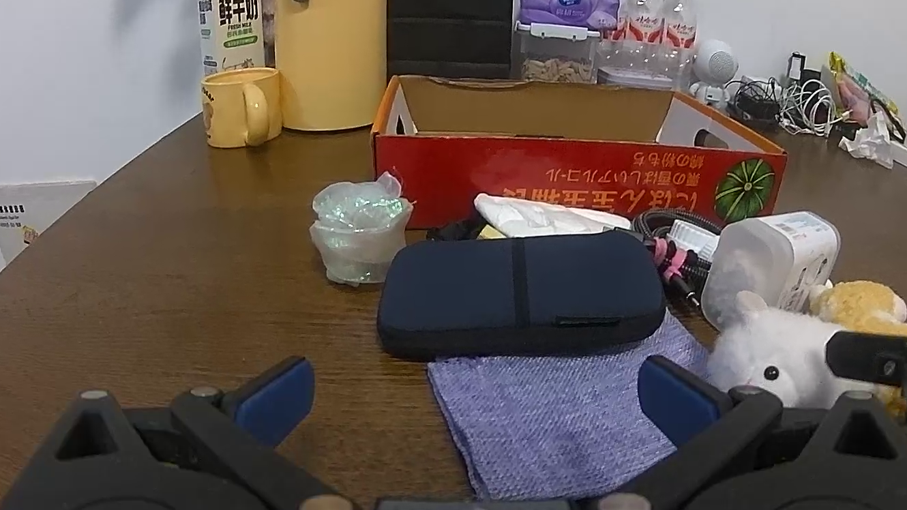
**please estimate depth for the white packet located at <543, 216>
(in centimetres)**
31.2 centimetres.

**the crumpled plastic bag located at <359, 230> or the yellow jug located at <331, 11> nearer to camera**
The crumpled plastic bag.

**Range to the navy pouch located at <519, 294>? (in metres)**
0.240 metres.

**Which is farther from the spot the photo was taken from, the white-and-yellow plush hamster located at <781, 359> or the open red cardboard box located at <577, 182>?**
The open red cardboard box.

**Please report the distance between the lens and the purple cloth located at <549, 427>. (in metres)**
0.204 metres.

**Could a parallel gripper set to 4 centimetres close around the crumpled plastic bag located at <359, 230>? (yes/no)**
No.

